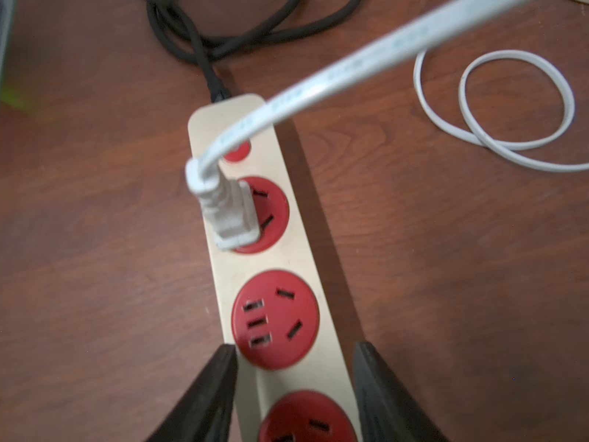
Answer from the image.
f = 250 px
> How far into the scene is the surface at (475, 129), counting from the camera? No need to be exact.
around 15 cm
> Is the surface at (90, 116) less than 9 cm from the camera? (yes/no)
no
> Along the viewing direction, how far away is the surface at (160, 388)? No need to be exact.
around 12 cm
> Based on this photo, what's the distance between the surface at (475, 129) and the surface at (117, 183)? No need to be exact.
around 22 cm
